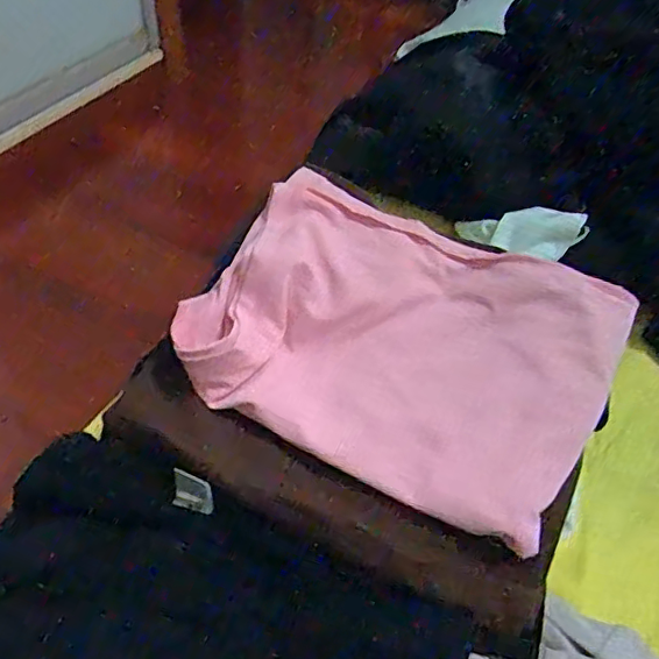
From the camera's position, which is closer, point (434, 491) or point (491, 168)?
point (434, 491)

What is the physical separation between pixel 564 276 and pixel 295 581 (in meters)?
0.29

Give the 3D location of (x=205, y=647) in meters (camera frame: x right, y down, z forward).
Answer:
(-0.074, 0.191, 0.389)

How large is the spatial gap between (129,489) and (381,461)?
0.17 meters

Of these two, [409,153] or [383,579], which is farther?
[409,153]

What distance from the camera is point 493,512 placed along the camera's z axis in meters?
0.41

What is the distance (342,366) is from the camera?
0.48 metres

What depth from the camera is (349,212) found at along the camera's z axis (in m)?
0.51

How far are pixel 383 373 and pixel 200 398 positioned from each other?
5.25 inches

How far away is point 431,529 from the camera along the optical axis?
0.41m

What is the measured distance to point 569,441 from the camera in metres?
0.43

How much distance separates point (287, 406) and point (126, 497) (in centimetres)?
12.1

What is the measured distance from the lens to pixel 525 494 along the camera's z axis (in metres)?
0.41

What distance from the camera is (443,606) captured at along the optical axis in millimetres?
399

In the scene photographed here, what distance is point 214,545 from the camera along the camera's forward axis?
418mm

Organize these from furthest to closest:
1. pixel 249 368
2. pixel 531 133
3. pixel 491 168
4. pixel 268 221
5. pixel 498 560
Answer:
pixel 491 168, pixel 531 133, pixel 268 221, pixel 249 368, pixel 498 560

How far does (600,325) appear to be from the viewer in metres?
0.47

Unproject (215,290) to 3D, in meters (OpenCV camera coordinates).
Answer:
(-0.082, -0.028, 0.470)

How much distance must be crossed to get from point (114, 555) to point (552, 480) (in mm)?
283

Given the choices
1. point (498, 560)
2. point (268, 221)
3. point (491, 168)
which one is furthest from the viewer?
point (491, 168)

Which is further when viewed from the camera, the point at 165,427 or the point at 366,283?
the point at 366,283

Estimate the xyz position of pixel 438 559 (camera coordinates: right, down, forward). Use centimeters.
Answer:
(6.8, 14.5, 40.8)

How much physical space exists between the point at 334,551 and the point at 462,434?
116mm
